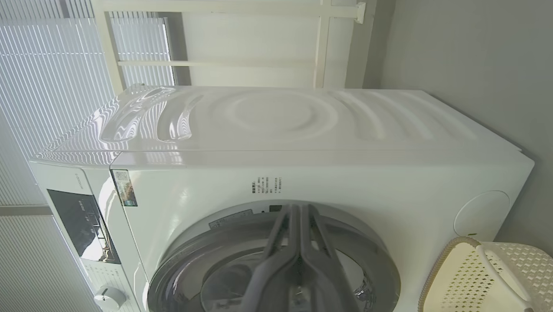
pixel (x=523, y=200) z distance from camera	51.3cm
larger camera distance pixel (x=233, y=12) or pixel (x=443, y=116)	pixel (x=233, y=12)
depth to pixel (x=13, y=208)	164.3cm
